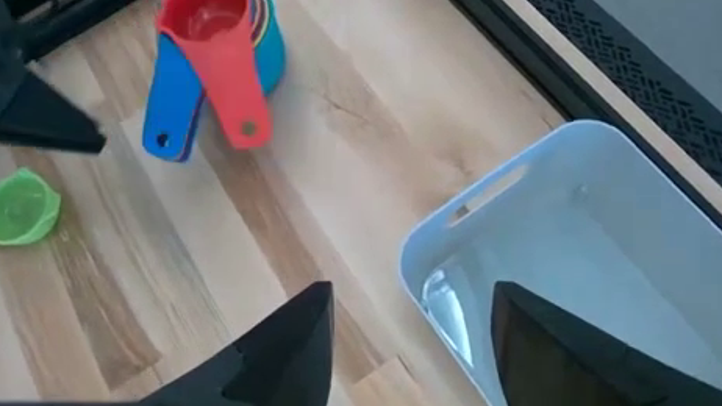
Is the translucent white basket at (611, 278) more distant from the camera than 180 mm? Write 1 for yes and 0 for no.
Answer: 1
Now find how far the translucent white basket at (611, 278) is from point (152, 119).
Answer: roughly 305 mm
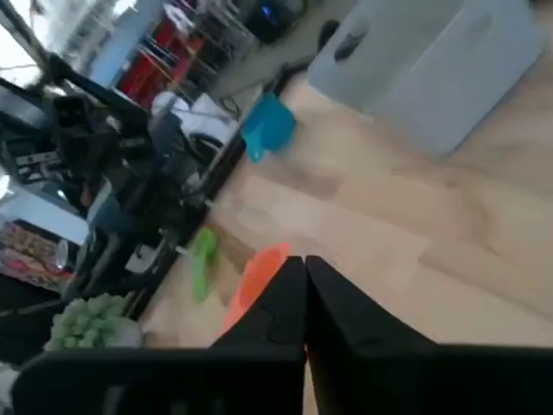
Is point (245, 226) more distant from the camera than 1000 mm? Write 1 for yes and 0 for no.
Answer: 0
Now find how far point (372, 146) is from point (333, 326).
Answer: roughly 338 mm
